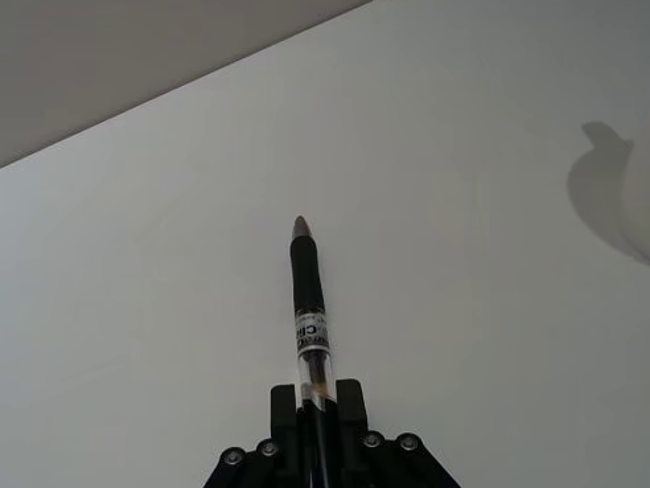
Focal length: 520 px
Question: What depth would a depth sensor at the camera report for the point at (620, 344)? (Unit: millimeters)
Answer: 202 mm

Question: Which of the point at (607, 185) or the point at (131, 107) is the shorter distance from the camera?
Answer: the point at (607, 185)

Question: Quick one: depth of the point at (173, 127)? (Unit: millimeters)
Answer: 311 mm

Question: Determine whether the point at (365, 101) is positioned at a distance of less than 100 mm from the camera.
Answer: nope

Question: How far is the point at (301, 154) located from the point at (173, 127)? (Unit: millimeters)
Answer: 84 mm

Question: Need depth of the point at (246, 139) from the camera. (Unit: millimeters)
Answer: 301 mm

